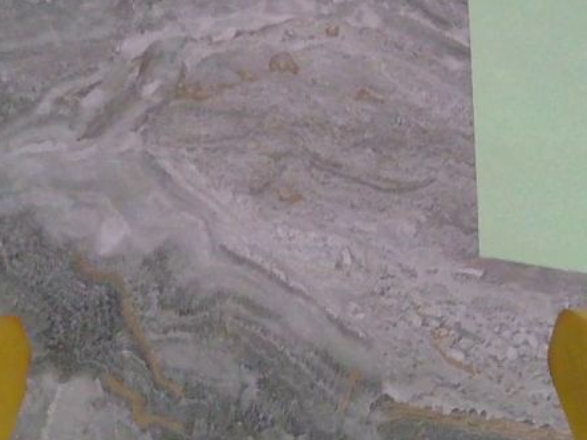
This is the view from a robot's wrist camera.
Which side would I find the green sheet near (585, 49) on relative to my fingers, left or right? right
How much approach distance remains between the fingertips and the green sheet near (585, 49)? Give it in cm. 17.4 cm
